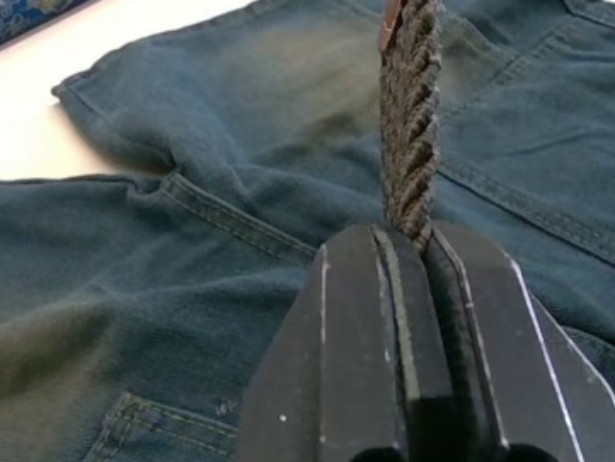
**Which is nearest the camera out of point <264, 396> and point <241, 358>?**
point <264, 396>

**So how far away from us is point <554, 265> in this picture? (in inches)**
9.2 in

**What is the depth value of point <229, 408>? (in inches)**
9.1 in

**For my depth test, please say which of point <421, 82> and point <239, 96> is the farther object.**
point <239, 96>

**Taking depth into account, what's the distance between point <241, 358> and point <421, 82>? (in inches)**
6.6 in

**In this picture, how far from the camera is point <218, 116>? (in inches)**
14.4 in

